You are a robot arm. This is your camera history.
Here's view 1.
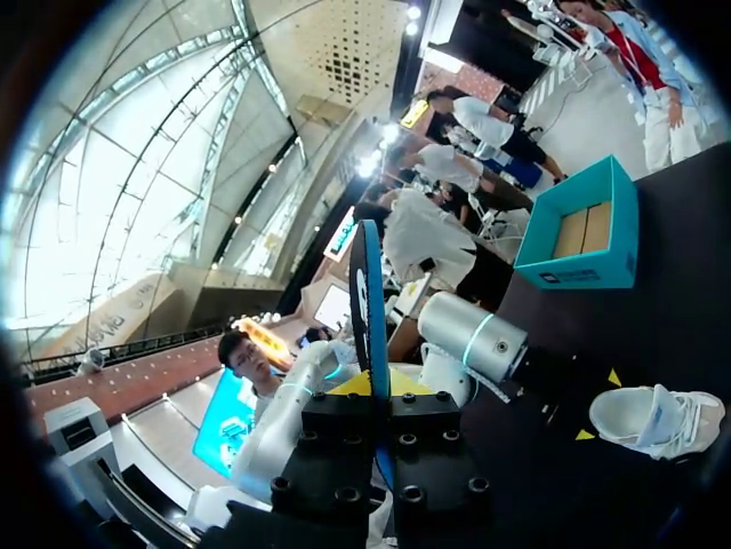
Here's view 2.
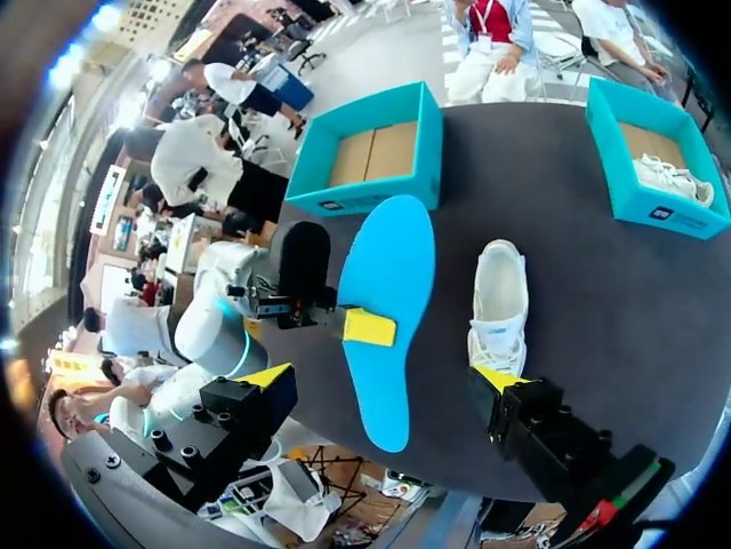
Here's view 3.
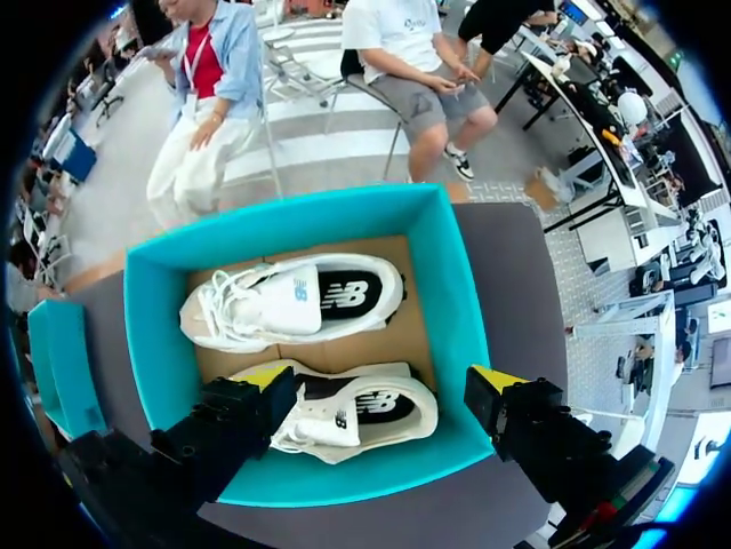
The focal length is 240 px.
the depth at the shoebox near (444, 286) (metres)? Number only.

0.26

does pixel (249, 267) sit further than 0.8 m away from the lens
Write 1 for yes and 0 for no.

0

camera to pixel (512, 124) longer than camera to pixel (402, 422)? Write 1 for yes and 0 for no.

1

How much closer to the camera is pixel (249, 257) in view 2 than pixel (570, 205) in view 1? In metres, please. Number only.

0.33

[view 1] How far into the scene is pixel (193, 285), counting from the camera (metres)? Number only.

4.23

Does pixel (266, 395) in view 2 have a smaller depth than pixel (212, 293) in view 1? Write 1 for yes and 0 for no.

1

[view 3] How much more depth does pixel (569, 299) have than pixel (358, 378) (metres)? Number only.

1.13

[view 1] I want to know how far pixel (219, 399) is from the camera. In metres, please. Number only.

1.21

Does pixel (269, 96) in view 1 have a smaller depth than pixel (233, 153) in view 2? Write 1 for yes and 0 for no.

0

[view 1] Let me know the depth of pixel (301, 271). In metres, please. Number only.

7.77

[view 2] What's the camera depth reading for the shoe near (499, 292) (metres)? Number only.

0.36

